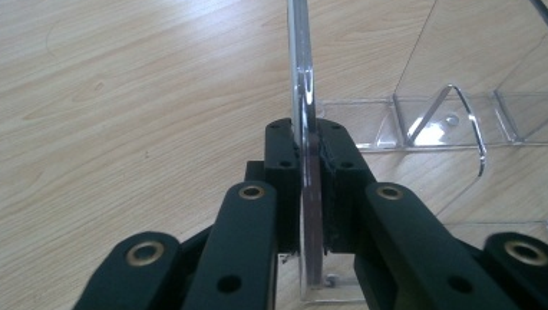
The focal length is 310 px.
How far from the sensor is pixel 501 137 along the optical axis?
22.0cm

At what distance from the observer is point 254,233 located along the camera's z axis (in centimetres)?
6.5

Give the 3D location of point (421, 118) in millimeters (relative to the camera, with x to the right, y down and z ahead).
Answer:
(112, -28, 232)

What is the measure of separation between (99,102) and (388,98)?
0.775ft

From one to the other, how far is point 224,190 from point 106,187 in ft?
0.277

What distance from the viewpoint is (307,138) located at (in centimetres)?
9.2

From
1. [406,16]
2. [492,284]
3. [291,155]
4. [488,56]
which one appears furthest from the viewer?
[406,16]

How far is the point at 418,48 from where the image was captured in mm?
268

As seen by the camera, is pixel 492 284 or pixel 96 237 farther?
pixel 96 237

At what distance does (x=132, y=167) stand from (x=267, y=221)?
0.623ft

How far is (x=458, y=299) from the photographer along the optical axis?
0.048m

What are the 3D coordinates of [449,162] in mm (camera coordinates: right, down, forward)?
(123, 6, 213)

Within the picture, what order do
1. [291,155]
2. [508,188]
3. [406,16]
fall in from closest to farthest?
[291,155] < [508,188] < [406,16]

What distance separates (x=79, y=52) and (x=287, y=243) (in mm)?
303

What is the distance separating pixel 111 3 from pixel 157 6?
51 mm

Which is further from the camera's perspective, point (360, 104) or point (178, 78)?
point (178, 78)

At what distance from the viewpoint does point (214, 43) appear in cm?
28.7

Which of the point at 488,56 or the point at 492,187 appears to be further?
the point at 488,56

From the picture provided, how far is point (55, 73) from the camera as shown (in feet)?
0.925

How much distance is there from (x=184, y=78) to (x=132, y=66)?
0.052 meters

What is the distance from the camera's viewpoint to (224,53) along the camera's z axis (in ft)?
0.917

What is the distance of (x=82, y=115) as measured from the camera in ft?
0.839

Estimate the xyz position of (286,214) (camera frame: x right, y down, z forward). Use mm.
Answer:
(3, 16, 86)
